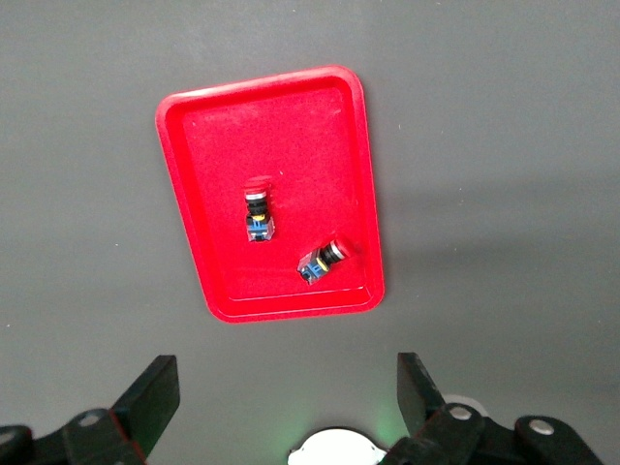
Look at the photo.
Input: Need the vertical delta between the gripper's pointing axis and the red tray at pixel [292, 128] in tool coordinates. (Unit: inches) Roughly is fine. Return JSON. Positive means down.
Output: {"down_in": -7}
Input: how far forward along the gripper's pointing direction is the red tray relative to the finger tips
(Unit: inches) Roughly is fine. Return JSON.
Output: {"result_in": 14}
